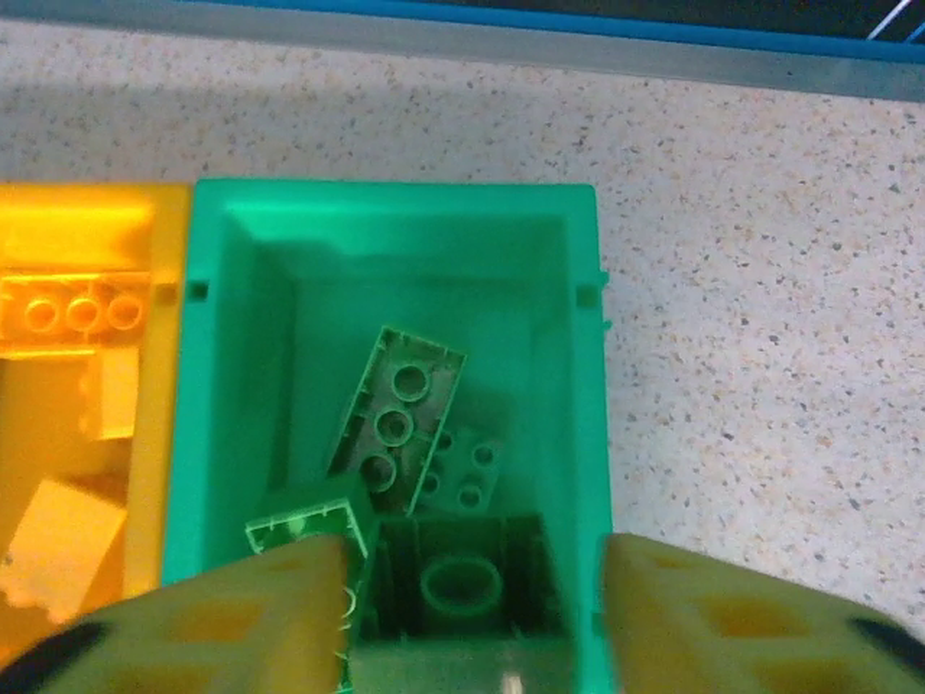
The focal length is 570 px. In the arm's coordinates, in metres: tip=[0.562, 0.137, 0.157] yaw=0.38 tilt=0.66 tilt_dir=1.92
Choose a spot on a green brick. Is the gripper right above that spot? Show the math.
Green brick: pixel (463, 590)
Where the gripper would land: (473, 562)
Error right in the image ≈ -0.001 m
Error up in the image ≈ -0.004 m
Image right, in the arm's axes = (cos(yaw), sin(yaw)) = (cos(0.38), sin(0.38)) = (0.929, 0.371)
Image up, in the arm's axes = (-sin(yaw), cos(yaw)) = (-0.371, 0.929)
Move = error right × image right + error up × image up = -0.001 × (0.929, 0.371) + (-0.004) × (-0.371, 0.929) = (0.001, -0.004) m
New position = tip + move = (0.562, 0.137) + (0.001, -0.004) = (0.563, 0.133) m
Length of the move = √(0.001² + (-0.004)²) = 0.004 m
Lined up (within 0.02 m)? 0.004 < 0.02, so yes
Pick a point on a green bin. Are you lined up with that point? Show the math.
Green bin: pixel (390, 203)
Where the gripper would land: (473, 562)
Error right in the image ≈ -0.021 m
Error up in the image ≈ 0.092 m
Image right, in the arm's axes = (cos(yaw), sin(yaw)) = (cos(0.38), sin(0.38)) = (0.929, 0.371)
Image up, in the arm's axes = (-sin(yaw), cos(yaw)) = (-0.371, 0.929)
Move = error right × image right + error up × image up = -0.021 × (0.929, 0.371) + 0.092 × (-0.371, 0.929) = (-0.054, 0.078) m
New position = tip + move = (0.562, 0.137) + (-0.054, 0.078) = (0.508, 0.215) m
Length of the move = √((-0.054)² + 0.078²) = 0.095 m
Lined up (within 0.02 m)? 0.095 ≥ 0.02, so no
